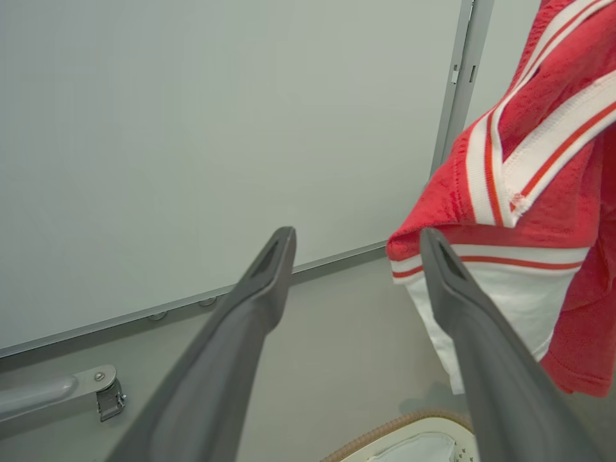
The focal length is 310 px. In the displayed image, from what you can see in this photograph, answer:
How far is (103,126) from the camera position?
49.3 cm

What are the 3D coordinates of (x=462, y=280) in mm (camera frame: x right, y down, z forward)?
(45, 14, 85)

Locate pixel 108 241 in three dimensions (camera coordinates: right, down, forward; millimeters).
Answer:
(-344, 19, 580)

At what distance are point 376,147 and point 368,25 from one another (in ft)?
0.738

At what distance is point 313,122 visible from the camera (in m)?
0.598

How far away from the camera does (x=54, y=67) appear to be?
0.439 meters

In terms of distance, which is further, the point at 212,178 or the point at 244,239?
the point at 244,239

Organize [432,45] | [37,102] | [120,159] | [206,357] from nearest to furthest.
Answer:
1. [206,357]
2. [37,102]
3. [120,159]
4. [432,45]

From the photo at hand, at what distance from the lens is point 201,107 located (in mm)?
525

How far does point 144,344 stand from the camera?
0.710m

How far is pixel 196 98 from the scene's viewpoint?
0.514 metres

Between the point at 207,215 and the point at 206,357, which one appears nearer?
the point at 206,357

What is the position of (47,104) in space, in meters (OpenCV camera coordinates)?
(-0.352, -0.171, 0.457)

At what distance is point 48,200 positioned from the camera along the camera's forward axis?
51.6 centimetres

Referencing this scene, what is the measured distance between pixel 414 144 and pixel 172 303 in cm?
63.9

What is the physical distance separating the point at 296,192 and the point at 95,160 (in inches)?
13.23

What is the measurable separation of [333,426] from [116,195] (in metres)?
0.543

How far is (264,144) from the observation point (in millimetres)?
588

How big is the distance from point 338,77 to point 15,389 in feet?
2.497

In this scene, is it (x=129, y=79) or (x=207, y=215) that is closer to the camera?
(x=129, y=79)

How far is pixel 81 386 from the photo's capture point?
0.557 m

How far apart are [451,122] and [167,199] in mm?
633

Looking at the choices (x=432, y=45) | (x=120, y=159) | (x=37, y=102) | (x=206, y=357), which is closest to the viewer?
(x=206, y=357)
